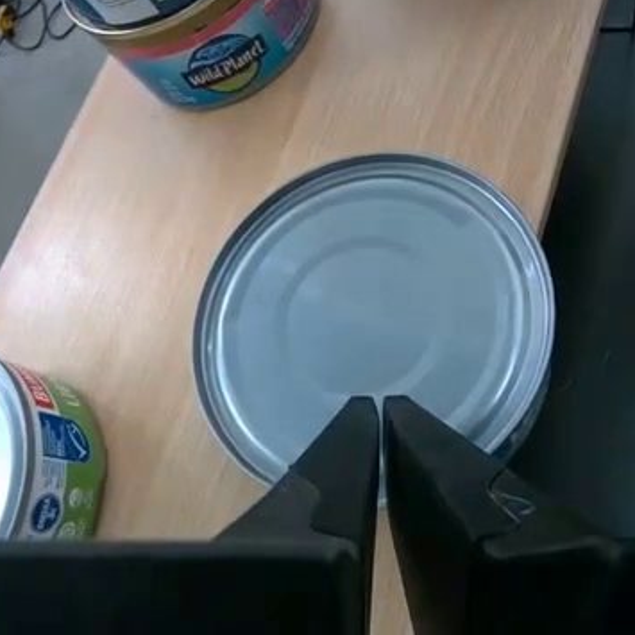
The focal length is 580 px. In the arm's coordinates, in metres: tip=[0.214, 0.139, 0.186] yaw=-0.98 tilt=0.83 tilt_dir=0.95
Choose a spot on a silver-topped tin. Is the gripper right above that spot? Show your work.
Silver-topped tin: pixel (374, 313)
Going straight down, the gripper lands at: (495, 512)
Gap right in the picture ≈ -0.004 m
Gap up in the picture ≈ 0.029 m
Picture right, in the arm's axes = (cos(yaw), sin(yaw)) = (cos(-0.98), sin(-0.98)) = (0.557, -0.830)
Picture up, in the arm's axes = (-sin(yaw), cos(yaw)) = (0.830, 0.557)
Move = gap right × picture right + gap up × picture up = -0.004 × (0.557, -0.830) + 0.029 × (0.830, 0.557) = (0.022, 0.019) m
Target = tip + move = (0.214, 0.139) + (0.022, 0.019) = (0.236, 0.158) m
Length of the move = √(0.022² + 0.019²) = 0.029 m
Lined up (within 0.02 m)? 0.029 ≥ 0.02, so no
